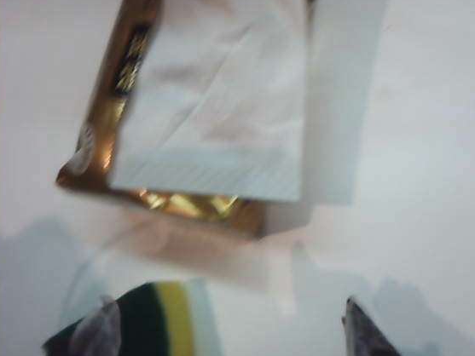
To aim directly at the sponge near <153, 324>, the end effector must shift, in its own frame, down.
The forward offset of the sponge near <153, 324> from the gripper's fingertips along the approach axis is 5 cm.
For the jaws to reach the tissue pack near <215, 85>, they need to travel 2 cm left, 2 cm up and 10 cm forward.
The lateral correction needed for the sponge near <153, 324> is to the left.
